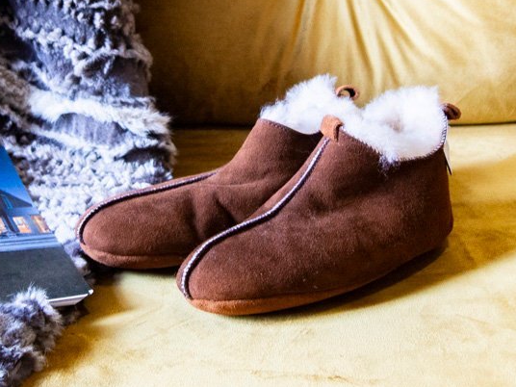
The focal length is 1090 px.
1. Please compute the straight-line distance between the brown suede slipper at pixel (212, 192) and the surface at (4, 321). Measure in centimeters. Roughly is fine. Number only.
20
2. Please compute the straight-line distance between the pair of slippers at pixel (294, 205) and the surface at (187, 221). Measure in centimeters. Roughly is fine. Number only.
8
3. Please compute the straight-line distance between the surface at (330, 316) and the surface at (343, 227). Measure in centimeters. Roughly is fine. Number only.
7
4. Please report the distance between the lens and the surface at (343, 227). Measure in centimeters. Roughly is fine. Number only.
80
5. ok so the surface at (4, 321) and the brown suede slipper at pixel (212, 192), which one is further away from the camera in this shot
brown suede slipper at pixel (212, 192)
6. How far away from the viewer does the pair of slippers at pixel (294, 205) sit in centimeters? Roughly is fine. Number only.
81
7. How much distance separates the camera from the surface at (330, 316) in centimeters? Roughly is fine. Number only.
78
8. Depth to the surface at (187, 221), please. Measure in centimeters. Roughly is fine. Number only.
83
